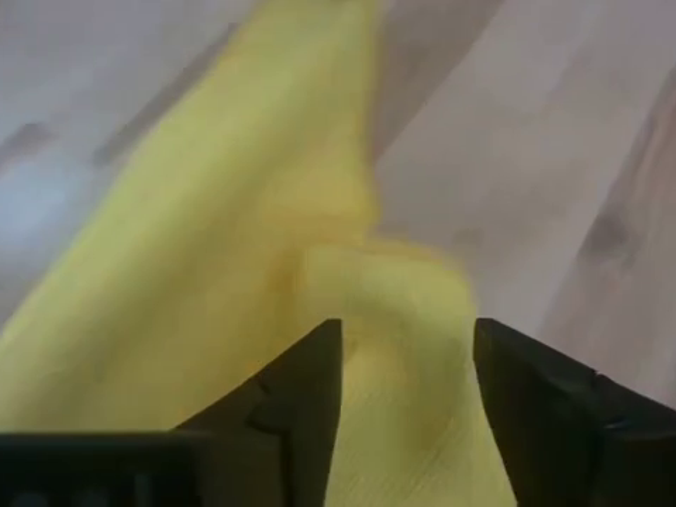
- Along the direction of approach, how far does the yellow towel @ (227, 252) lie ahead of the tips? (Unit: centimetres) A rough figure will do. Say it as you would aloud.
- Six centimetres
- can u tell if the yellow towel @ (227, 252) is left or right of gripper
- Left
